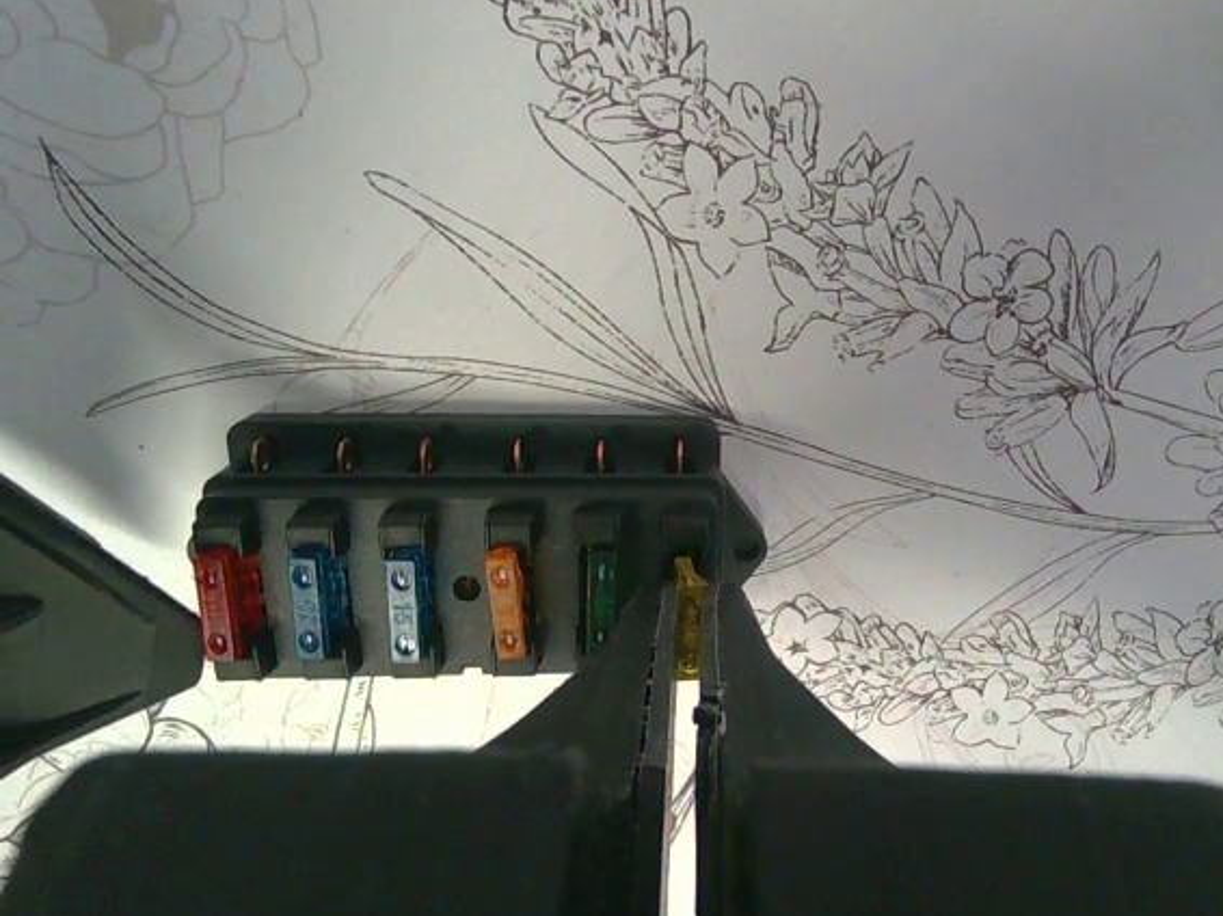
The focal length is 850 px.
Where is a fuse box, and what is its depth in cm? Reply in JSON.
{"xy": [385, 545], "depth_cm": 14.4}
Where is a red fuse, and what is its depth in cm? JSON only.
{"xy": [227, 573], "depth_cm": 14.0}
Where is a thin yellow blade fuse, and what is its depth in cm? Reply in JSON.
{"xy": [688, 582], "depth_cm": 14.4}
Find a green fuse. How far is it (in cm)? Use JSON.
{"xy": [601, 584], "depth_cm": 14.6}
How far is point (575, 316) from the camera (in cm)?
16.6
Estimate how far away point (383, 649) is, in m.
0.152
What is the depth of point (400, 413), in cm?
16.8
